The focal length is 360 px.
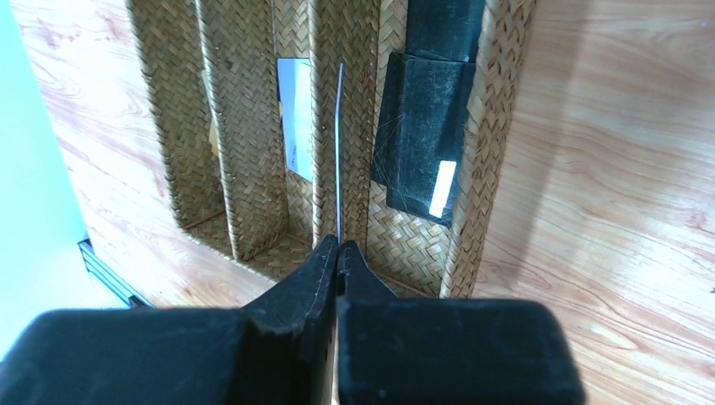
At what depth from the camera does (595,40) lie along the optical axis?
0.160 meters

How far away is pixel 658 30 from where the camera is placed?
0.148 metres

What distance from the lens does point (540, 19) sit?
0.169 meters

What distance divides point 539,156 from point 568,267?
0.067 metres

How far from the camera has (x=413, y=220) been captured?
0.251 metres

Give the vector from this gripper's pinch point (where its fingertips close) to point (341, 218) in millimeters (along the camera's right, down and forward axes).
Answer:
(-2, -6, 86)

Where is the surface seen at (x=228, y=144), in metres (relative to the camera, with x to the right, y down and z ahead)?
(-0.087, -0.039, 0.252)

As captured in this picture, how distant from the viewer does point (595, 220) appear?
0.187 metres

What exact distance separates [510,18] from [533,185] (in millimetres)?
93

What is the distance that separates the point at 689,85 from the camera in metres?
0.149

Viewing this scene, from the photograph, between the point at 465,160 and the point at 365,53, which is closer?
the point at 465,160

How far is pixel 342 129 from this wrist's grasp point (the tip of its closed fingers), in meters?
0.086

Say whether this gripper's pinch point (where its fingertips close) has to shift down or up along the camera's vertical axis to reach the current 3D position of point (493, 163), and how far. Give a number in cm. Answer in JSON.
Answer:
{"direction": "up", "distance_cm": 3.7}

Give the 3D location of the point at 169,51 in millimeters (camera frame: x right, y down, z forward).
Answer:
(-145, -117, 282)

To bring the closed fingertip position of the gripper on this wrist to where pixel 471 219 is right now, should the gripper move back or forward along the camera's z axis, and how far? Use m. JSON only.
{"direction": "forward", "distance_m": 0.030}

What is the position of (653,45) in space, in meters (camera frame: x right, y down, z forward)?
(0.126, -0.065, 0.150)

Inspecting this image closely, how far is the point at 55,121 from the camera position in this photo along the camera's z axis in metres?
0.592

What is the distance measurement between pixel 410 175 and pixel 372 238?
0.067m

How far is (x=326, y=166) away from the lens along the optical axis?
20.9cm

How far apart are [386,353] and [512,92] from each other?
0.566ft

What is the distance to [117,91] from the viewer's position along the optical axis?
432 millimetres

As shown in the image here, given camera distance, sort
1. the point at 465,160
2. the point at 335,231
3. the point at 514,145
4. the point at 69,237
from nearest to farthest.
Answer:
1. the point at 465,160
2. the point at 514,145
3. the point at 335,231
4. the point at 69,237

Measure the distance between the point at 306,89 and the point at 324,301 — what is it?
0.202 metres

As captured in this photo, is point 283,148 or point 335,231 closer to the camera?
point 335,231

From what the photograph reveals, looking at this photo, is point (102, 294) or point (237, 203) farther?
point (102, 294)

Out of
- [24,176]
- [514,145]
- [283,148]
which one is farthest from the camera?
[24,176]

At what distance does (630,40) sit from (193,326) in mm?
197
